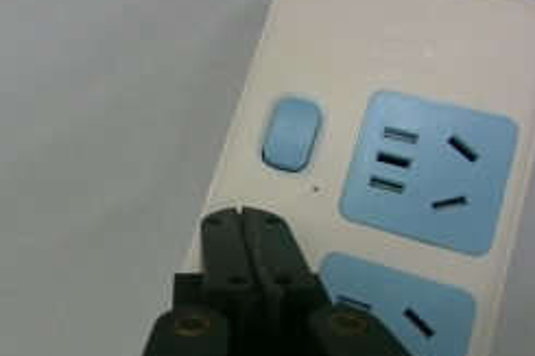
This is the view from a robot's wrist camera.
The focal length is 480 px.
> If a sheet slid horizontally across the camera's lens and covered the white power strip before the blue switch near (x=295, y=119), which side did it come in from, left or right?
right
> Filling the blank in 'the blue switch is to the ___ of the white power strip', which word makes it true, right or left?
left
